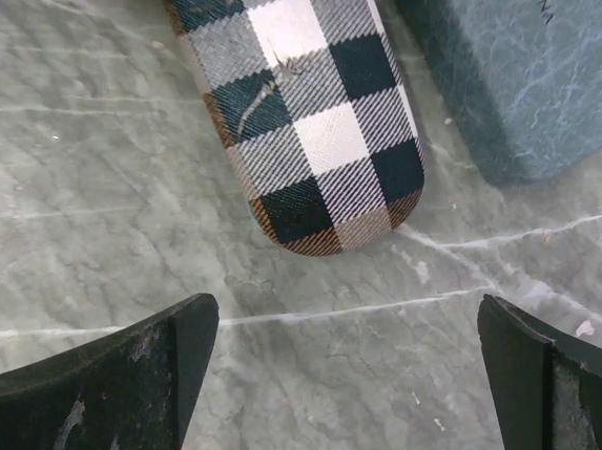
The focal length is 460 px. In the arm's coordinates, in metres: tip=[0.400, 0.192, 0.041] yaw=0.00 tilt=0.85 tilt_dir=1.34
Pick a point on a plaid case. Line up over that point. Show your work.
Plaid case: pixel (292, 63)
Where the gripper would land: (330, 293)
Error right in the picture ~ -0.018 m
Error up in the picture ~ 0.073 m
Picture right, in the arm's axes = (cos(yaw), sin(yaw)) = (cos(0.00), sin(0.00)) = (1.000, 0.000)
Picture up, in the arm's axes = (-sin(yaw), cos(yaw)) = (0.000, 1.000)
Move = error right * picture right + error up * picture up = -0.018 * (1.000, 0.000) + 0.073 * (0.000, 1.000) = (-0.018, 0.073) m
New position = tip + move = (0.400, 0.192) + (-0.018, 0.073) = (0.382, 0.265) m
Distance to move = sqrt((-0.018)**2 + 0.073**2) = 0.075 m
Lined up before moving (within 0.02 m)? 0.075 >= 0.02, so no
